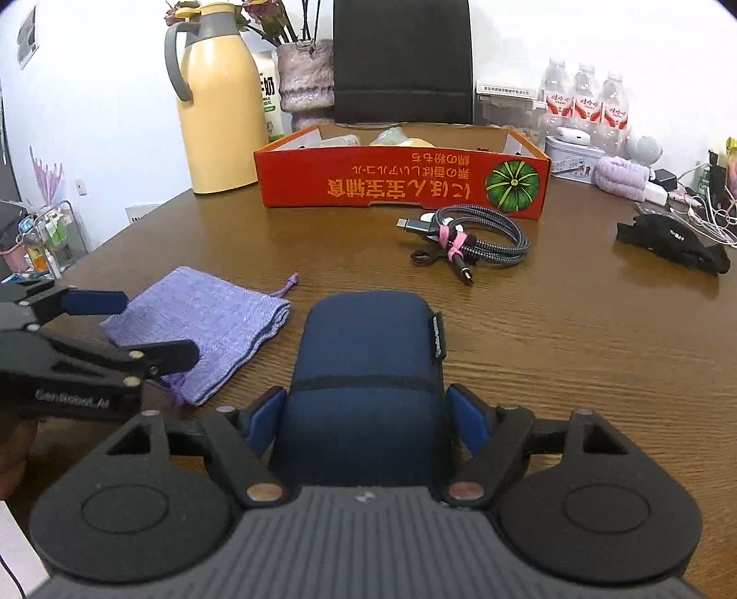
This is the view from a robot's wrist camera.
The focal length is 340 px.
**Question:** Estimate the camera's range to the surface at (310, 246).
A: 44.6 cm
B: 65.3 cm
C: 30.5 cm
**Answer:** C

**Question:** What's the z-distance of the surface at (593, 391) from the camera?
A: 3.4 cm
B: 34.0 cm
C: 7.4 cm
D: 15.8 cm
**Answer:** D

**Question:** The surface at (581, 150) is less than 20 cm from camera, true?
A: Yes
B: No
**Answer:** B

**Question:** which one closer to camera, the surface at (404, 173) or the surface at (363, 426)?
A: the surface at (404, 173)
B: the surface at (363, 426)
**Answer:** B

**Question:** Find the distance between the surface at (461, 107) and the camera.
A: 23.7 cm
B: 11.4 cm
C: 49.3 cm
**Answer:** C

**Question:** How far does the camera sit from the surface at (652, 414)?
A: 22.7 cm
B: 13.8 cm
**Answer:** B

